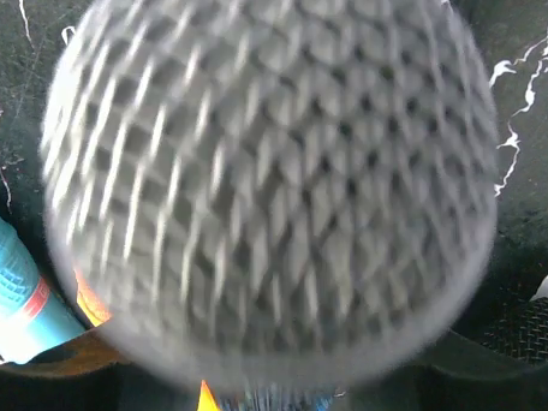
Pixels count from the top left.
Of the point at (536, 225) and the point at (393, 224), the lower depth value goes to the point at (393, 224).
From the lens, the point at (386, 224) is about 71 mm away.
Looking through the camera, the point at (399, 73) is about 72 mm away.
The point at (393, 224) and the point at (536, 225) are 97 mm apart.
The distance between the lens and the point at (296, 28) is 71 mm.
